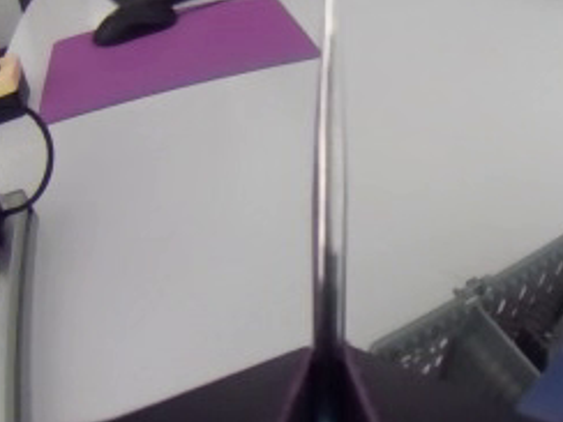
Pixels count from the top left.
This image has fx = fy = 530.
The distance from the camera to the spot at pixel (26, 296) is 37.3 centimetres.
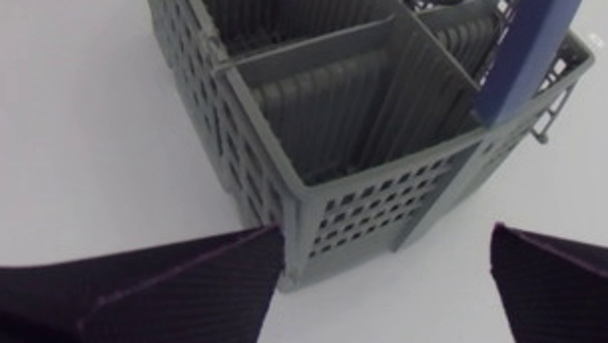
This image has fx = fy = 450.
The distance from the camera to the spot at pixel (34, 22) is 29.4 centimetres.
